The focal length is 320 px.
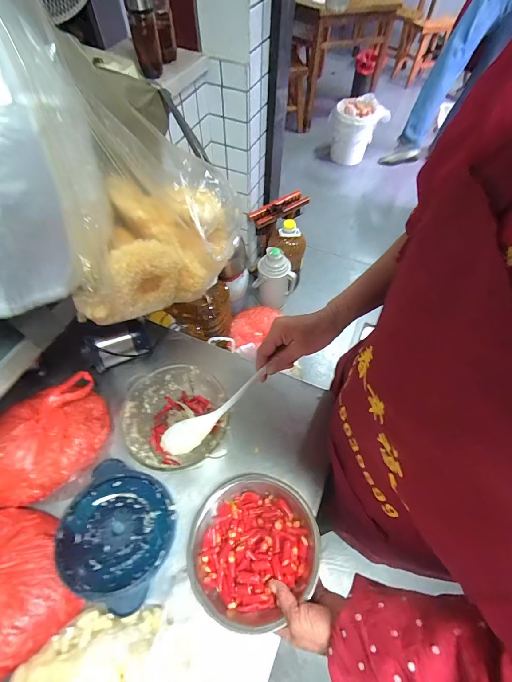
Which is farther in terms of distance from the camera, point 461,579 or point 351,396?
point 351,396

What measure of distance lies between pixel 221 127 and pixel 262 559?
54.72 inches

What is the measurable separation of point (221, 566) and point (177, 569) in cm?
7.8

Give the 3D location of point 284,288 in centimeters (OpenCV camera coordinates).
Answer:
(15.3, -28.8, 171.8)

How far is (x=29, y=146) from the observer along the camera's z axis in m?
0.303

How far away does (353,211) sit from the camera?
205.7 centimetres

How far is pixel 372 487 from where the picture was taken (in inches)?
14.64

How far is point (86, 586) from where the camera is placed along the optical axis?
0.447m

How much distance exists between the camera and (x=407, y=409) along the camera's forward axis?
237 mm

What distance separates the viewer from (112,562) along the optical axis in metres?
0.470

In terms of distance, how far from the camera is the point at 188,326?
4.037ft

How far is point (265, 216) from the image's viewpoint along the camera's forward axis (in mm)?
1501

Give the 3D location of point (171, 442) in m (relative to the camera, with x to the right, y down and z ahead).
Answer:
(-0.103, 0.124, 0.384)

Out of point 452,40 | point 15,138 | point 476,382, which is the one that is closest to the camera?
point 476,382

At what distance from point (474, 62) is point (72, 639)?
311.0cm

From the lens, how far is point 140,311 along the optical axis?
0.520 meters

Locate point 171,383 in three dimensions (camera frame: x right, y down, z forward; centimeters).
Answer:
(-15.6, 7.8, 58.2)

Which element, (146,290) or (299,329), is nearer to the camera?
(299,329)

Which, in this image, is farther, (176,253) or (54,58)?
(176,253)

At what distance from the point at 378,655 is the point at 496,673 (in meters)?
0.097

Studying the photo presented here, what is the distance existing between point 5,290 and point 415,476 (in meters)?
0.429

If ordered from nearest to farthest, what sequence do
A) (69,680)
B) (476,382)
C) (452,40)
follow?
1. (476,382)
2. (69,680)
3. (452,40)

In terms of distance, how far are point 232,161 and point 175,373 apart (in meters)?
1.098
